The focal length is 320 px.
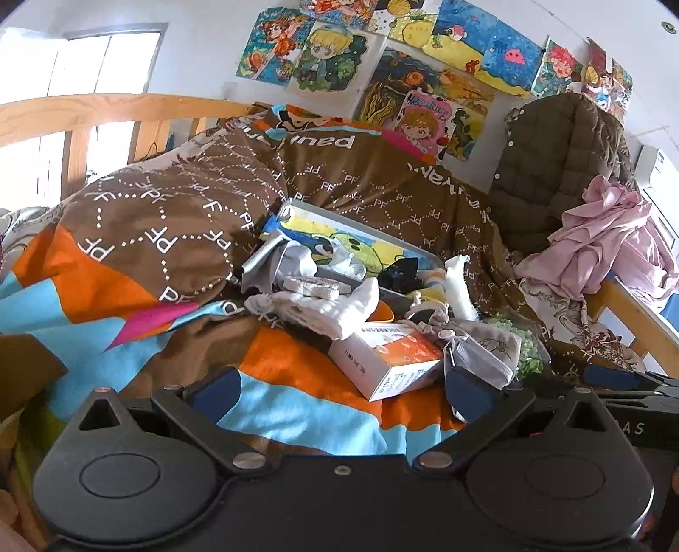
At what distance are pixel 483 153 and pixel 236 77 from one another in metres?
1.133

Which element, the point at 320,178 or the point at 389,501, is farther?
the point at 320,178

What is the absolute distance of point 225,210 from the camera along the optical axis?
0.391 m

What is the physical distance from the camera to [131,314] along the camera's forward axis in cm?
21.6

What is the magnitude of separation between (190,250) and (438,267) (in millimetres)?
516

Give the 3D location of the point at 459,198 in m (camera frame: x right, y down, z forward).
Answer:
(0.344, -0.276, 0.867)

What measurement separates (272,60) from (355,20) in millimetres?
397

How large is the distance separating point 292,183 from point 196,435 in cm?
70.1

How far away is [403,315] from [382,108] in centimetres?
105.9

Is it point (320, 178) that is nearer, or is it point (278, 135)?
point (320, 178)

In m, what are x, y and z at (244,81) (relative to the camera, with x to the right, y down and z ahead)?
(-0.427, -0.907, 1.102)

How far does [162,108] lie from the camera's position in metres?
0.491

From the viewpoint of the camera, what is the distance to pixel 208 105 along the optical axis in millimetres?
685

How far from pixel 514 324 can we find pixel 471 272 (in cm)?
20.1

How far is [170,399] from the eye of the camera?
0.082 meters

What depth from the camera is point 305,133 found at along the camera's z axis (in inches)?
34.48

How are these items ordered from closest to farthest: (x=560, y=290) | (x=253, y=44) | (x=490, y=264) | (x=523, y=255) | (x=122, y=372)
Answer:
(x=122, y=372)
(x=560, y=290)
(x=490, y=264)
(x=523, y=255)
(x=253, y=44)

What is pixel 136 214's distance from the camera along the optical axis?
0.277 m

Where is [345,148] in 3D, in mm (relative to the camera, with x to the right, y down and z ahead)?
(5, -398, 817)

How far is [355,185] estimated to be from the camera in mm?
750

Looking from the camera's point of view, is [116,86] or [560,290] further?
[116,86]

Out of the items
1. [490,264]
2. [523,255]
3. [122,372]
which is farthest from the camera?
[523,255]

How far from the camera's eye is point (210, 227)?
0.350m
